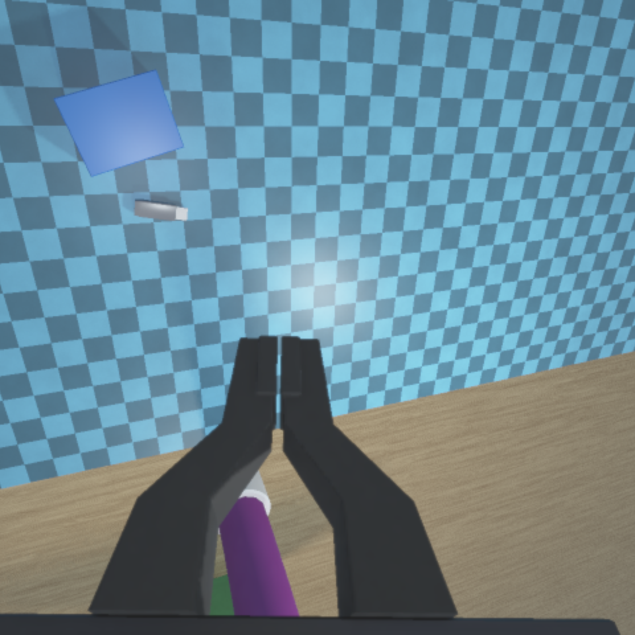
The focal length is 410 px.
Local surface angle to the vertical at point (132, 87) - 90 deg
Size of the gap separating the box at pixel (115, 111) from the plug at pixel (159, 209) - 0.03 m
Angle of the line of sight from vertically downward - 33 deg
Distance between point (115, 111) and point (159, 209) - 0.10 m
